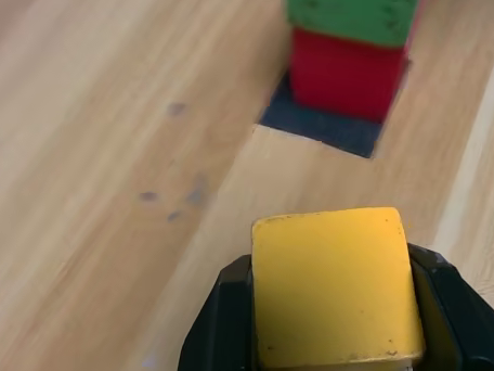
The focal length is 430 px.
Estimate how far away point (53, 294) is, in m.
0.151
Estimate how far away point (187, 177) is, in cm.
16.9
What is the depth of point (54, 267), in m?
0.156
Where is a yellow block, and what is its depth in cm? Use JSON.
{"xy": [338, 321], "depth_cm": 10.2}
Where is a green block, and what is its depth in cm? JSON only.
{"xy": [374, 14], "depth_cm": 13.2}
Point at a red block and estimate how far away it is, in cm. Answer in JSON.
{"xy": [340, 76], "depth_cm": 16.3}
